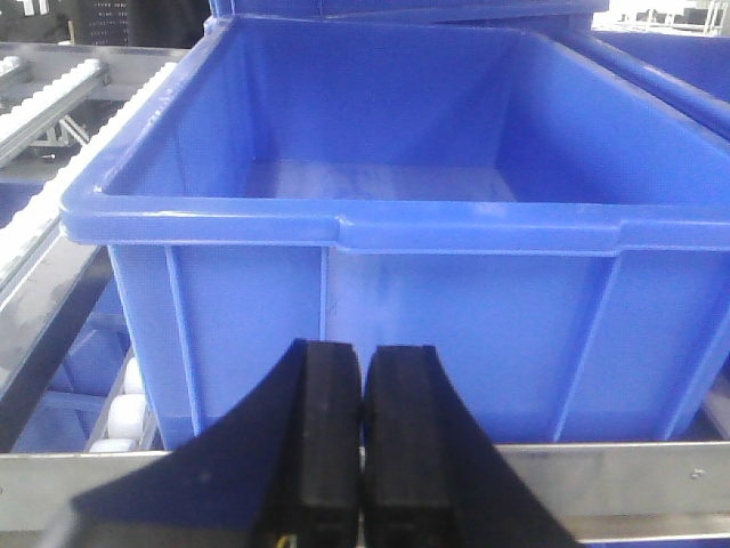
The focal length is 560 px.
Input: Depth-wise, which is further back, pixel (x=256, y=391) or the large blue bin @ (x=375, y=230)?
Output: large blue bin @ (x=375, y=230)
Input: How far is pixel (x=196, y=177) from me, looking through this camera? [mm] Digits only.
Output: 411
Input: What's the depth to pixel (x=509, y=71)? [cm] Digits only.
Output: 64.8
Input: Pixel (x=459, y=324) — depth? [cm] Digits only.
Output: 28.4
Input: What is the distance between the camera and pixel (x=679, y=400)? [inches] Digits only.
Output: 12.9
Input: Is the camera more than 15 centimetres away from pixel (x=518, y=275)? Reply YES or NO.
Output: YES
